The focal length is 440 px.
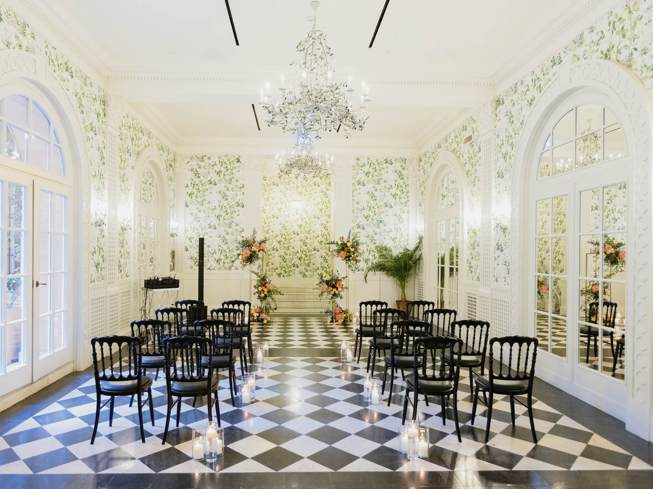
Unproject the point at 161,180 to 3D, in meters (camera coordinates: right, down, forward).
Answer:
(-3.60, -1.40, 9.59)

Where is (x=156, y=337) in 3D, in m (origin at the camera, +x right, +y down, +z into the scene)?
(-2.78, 1.52, 7.18)

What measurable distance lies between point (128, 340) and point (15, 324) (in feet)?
6.39

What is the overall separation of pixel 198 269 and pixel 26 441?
548cm

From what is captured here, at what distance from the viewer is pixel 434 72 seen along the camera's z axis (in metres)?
6.57

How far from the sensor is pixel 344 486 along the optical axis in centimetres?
301

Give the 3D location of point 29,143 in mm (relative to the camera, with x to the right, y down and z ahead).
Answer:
(-3220, -1101, 4744)

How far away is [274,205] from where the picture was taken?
13.1 metres

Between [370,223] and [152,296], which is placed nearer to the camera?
[152,296]

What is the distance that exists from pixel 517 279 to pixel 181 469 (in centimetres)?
461

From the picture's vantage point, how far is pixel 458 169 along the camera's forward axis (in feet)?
26.2

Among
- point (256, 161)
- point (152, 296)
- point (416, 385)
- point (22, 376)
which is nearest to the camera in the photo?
point (416, 385)

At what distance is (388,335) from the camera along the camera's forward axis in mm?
7289

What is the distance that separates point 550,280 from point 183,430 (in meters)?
4.39

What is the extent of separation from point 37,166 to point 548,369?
641cm

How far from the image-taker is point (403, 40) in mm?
5518

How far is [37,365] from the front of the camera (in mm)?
4857

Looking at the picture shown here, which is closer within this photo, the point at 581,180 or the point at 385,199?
the point at 581,180

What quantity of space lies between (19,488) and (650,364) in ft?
15.9

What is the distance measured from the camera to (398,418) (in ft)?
13.9

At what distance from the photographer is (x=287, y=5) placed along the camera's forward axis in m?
4.73

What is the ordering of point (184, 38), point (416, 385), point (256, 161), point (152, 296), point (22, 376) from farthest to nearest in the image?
1. point (256, 161)
2. point (152, 296)
3. point (184, 38)
4. point (22, 376)
5. point (416, 385)

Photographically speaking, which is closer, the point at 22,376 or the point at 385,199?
the point at 22,376
